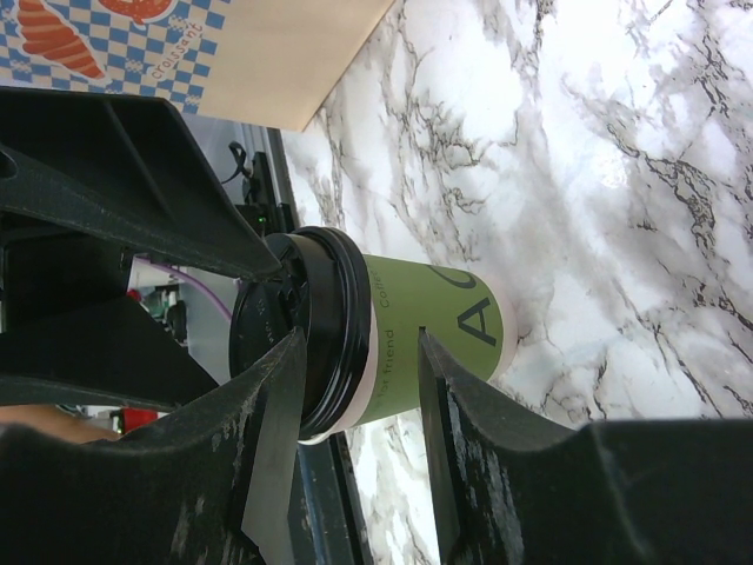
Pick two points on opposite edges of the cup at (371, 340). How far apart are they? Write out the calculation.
Actual size ~ 7.5 cm
Edges: (344, 429), (396, 260)
Size in pixels = sqrt((396 - 344)**2 + (429 - 260)**2) = 177 px
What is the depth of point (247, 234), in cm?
15.5
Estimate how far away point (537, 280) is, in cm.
23.0
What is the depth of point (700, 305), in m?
0.169
